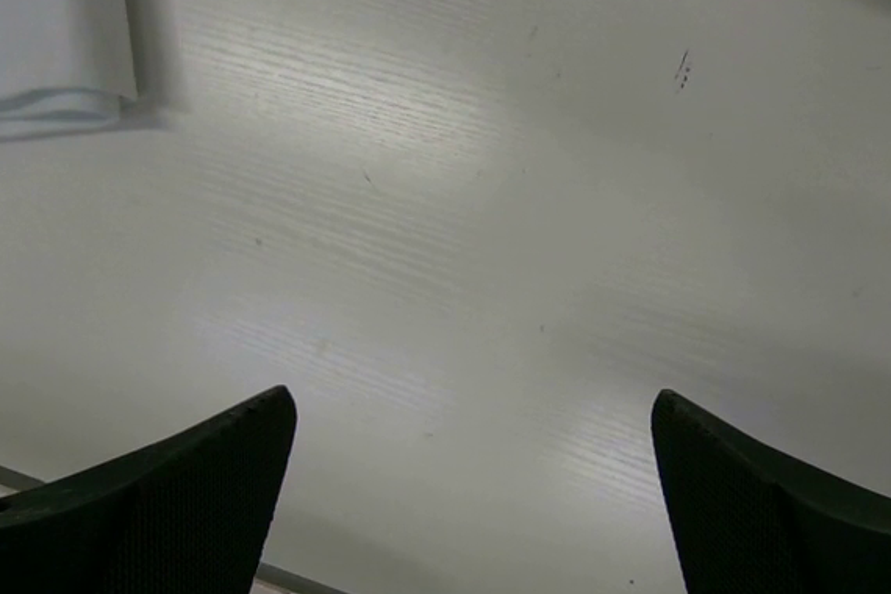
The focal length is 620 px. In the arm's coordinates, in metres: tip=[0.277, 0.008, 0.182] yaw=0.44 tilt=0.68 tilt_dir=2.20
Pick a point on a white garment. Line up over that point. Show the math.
White garment: at (55, 33)
Spot straight below the gripper: (535, 292)
Offset right in the picture ≈ -0.232 m
Offset up in the picture ≈ 0.126 m
Picture right, in the arm's axes = (cos(yaw), sin(yaw)) = (cos(0.44), sin(0.44)) = (0.905, 0.426)
Picture up, in the arm's axes = (-sin(yaw), cos(yaw)) = (-0.426, 0.905)
Move = offset right × picture right + offset up × picture up = -0.232 × (0.905, 0.426) + 0.126 × (-0.426, 0.905) = (-0.264, 0.015) m
Target = tip + move = (0.277, 0.008) + (-0.264, 0.015) = (0.013, 0.023) m
Length of the move = √((-0.264)² + 0.015²) = 0.264 m
Lined up to begin with (within 0.02 m)? 0.264 ≥ 0.02, so no
